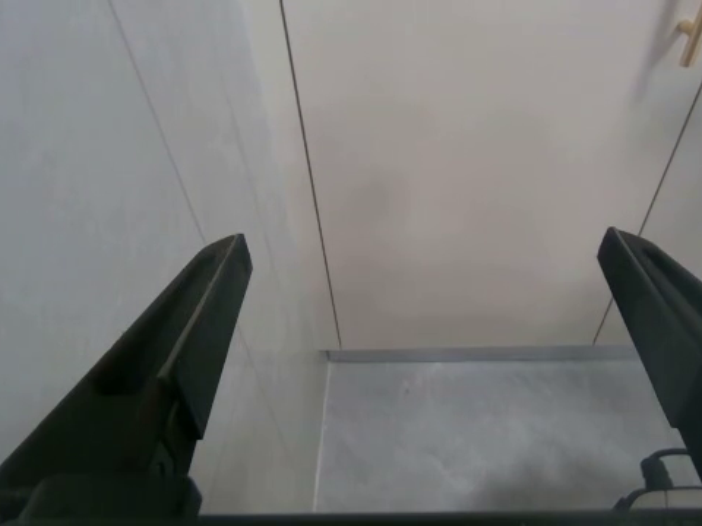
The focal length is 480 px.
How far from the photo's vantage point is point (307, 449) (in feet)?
2.120

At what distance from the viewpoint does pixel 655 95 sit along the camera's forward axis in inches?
16.44

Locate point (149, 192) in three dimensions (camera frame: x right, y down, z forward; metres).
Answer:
(-0.102, -0.036, 0.250)

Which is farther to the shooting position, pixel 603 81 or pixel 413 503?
pixel 413 503

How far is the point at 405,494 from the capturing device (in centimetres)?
67.2

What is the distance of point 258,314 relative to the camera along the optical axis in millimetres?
430

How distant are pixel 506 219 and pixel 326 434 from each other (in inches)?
17.37

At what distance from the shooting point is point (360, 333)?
71.2 cm

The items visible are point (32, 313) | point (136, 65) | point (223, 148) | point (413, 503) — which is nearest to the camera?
point (32, 313)

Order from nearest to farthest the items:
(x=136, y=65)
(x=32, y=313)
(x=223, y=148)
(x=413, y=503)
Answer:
(x=32, y=313) → (x=136, y=65) → (x=223, y=148) → (x=413, y=503)

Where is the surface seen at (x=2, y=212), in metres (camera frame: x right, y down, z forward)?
(-0.114, -0.016, 0.163)

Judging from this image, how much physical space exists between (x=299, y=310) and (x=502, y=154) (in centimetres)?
30.6

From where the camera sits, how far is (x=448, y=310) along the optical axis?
65.9cm

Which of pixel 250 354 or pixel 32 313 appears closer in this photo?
pixel 32 313

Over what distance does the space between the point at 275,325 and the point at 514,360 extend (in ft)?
1.633

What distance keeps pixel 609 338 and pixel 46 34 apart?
737 millimetres

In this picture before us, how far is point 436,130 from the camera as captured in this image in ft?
1.517

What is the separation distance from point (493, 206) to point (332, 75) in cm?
22.7

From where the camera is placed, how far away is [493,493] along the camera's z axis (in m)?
0.662

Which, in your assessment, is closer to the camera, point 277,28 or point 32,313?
point 32,313

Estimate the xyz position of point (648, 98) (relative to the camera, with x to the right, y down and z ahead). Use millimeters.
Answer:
(278, -154, 419)

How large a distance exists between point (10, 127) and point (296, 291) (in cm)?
42.8

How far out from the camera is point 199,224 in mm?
307
